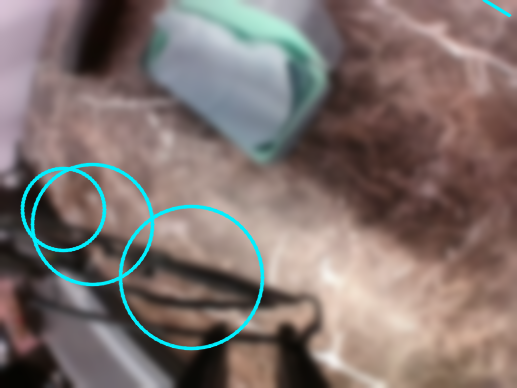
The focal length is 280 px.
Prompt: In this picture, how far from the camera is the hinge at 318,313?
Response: The hinge at 318,313 has a depth from the camera of 16.7 cm.

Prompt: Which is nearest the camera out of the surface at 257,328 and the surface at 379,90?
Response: Of the surface at 257,328 and the surface at 379,90, the one in front from the camera's view is the surface at 379,90.

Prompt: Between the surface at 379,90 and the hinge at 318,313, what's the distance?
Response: A straight line from the surface at 379,90 to the hinge at 318,313 would be 14.3 cm long.

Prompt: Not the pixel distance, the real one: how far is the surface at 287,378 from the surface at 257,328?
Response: Between the surface at 287,378 and the surface at 257,328, the distance is 14.2 cm.

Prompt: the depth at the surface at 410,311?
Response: The surface at 410,311 lies at roughly 14.0 cm from the camera.

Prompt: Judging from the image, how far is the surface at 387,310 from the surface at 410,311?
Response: The segment joining the surface at 387,310 and the surface at 410,311 has a length of 1.5 cm.

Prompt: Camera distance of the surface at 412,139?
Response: The surface at 412,139 is at a depth of 13.4 cm.

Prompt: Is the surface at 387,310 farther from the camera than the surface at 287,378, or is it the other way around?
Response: Of the surface at 387,310 and the surface at 287,378, the camera is farther from the surface at 387,310.

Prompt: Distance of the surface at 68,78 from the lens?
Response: The distance between the lens and the surface at 68,78 is 32.1 cm.

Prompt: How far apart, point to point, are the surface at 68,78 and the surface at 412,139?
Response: The distance from the surface at 68,78 to the surface at 412,139 is 42.6 cm.

